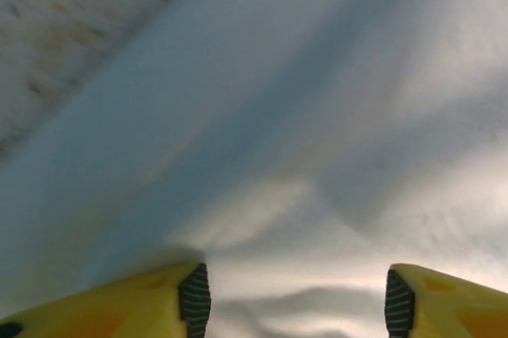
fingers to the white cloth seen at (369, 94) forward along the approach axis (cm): 3.3
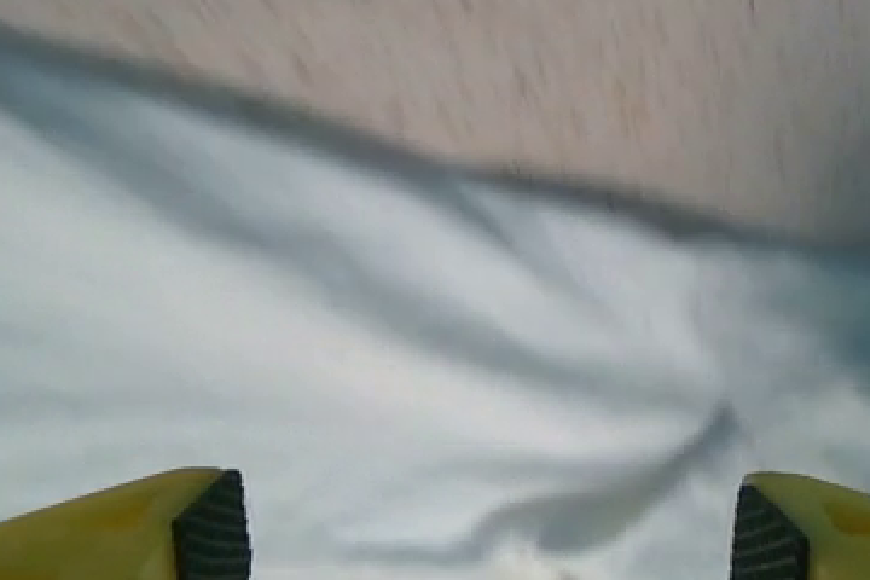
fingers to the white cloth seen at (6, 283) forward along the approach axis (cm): 8.9
